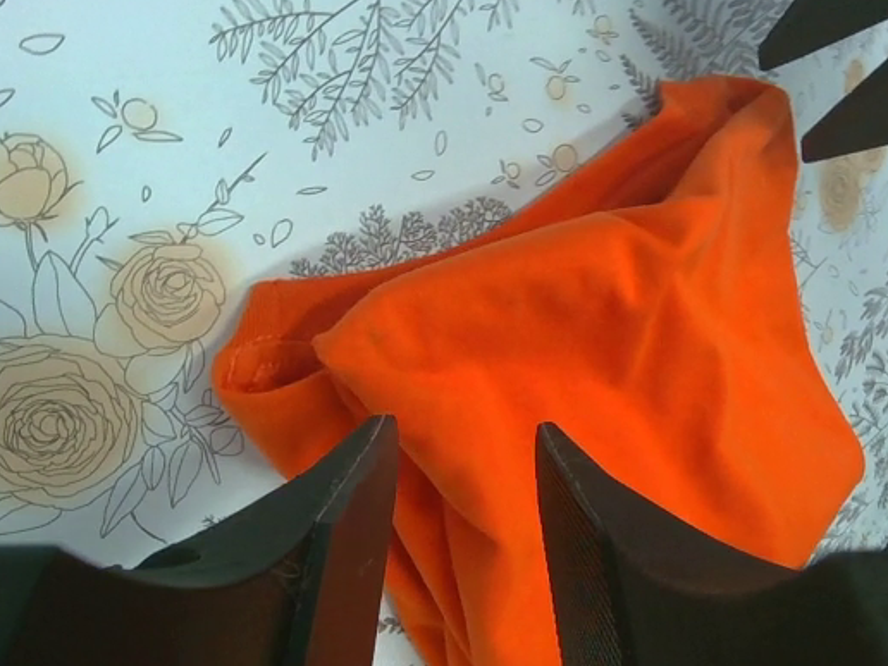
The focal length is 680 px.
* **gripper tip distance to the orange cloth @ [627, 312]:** 7.5 centimetres
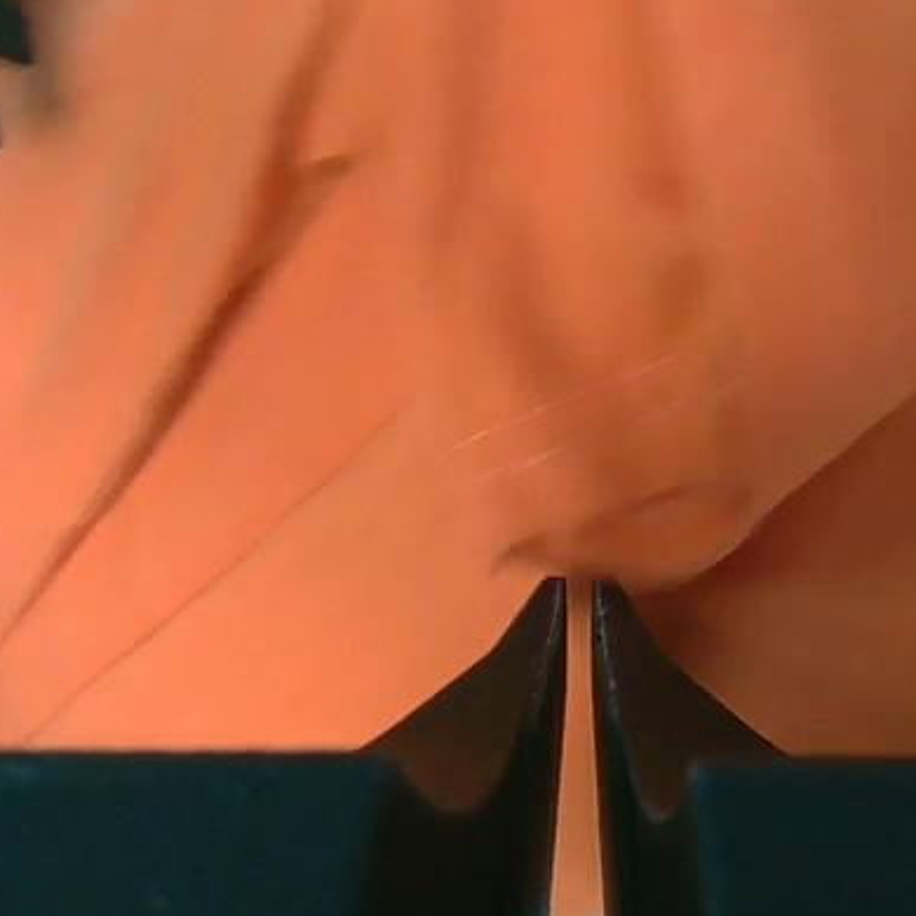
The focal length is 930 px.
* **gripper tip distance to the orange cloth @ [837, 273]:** 6.5 centimetres
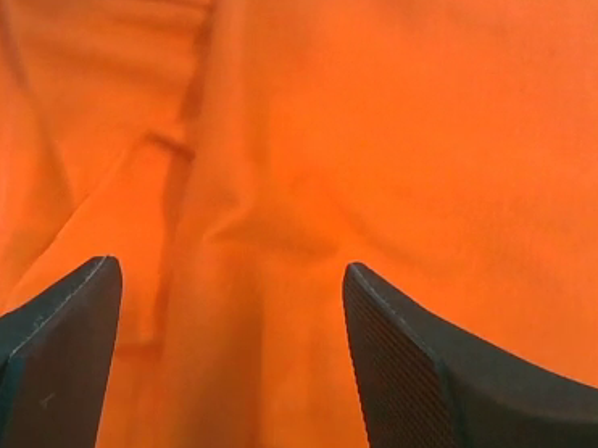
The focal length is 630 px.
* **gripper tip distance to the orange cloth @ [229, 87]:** 7.0 centimetres
